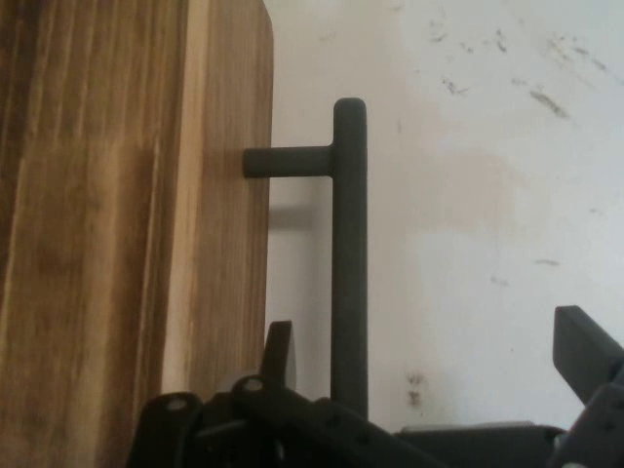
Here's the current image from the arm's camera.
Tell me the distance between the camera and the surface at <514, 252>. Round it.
About 30 centimetres.
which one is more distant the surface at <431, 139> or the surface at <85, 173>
The surface at <431, 139>.
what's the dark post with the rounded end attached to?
The edge of the wooden piece
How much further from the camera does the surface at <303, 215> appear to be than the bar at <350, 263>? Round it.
About 8 centimetres.
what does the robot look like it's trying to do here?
It looks like the gripper is reaching to grab the dark handle, though the photo doesn't show what comes next.
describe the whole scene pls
A brown wooden piece with visible grain fills the left side, with a dark bar-shaped handle sticking out from its edge. Behind it is a pale, scuffed surface with some stains and marks. Black gripper fingers show along the bottom of the view.
